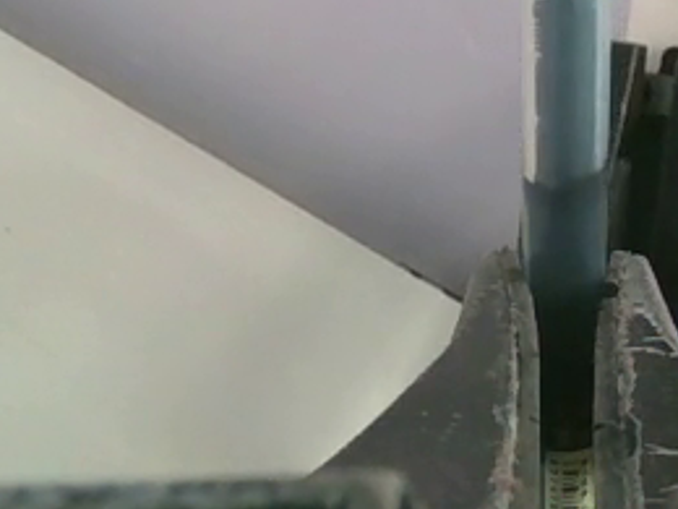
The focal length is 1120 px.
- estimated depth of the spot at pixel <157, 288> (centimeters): 75.7
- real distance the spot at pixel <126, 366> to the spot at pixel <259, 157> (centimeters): 27.8
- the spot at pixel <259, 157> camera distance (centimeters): 93.4
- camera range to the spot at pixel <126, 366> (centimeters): 70.3
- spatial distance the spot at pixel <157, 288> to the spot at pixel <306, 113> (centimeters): 21.2
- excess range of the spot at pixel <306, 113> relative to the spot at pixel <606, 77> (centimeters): 78.0
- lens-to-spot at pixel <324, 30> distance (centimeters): 85.7
